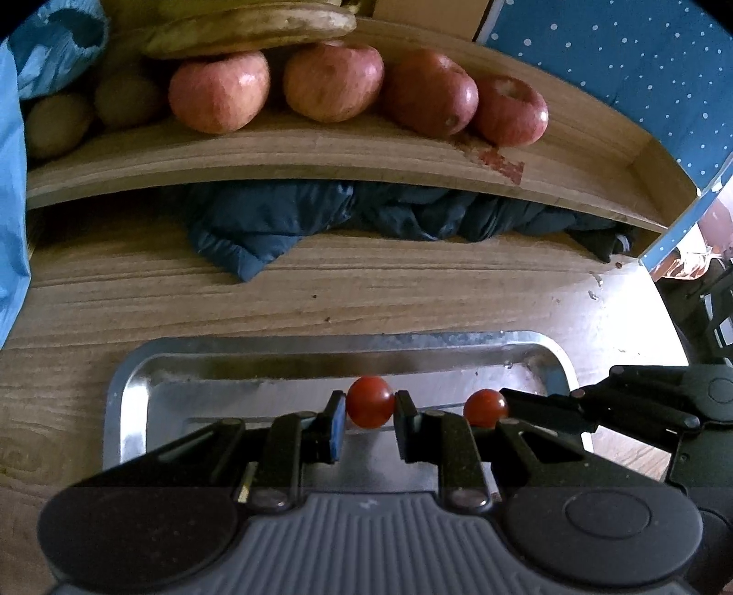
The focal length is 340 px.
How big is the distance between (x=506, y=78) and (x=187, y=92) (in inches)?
9.23

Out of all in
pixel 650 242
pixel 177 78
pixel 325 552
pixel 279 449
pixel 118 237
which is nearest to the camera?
pixel 325 552

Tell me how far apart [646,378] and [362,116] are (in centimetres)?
24.3

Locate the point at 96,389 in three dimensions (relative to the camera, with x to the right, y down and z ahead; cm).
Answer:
(-16.5, 4.5, 15.5)

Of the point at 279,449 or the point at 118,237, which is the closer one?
the point at 279,449

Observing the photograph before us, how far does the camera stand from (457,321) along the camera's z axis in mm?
235

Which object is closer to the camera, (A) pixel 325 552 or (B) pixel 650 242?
(A) pixel 325 552

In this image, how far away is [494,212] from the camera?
0.841 feet

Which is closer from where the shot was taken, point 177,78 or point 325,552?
point 325,552

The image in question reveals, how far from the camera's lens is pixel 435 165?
0.684 feet

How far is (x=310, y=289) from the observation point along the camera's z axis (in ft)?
0.725

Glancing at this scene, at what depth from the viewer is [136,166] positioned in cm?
15.9

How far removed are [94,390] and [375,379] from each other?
0.171m

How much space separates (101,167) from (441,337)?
24.9 cm

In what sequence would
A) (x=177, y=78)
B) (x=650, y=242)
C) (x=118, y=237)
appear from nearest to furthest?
(x=177, y=78) < (x=118, y=237) < (x=650, y=242)

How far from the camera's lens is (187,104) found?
0.476ft

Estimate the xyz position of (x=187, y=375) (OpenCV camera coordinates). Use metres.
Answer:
(-0.103, 0.034, 0.172)

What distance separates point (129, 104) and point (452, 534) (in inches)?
10.54

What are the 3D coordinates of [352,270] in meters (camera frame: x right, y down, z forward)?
(-0.011, -0.031, 0.236)

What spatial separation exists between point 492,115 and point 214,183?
20.3 cm

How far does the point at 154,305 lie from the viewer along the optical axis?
7.49 inches

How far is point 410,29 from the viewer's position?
0.188m

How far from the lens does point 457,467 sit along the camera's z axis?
69mm
